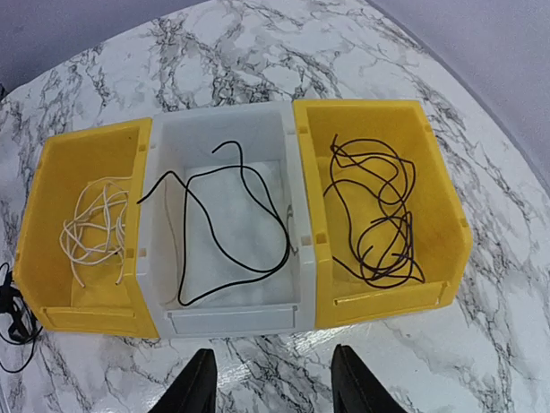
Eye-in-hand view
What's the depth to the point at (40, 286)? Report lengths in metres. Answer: 0.208 m
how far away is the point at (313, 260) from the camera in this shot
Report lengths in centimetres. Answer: 19.3 cm
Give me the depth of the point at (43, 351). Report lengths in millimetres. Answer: 230 mm
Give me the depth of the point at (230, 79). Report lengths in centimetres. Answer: 37.1 cm
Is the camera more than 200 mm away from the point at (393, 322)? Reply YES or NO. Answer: YES
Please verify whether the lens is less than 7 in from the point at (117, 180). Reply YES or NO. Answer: NO
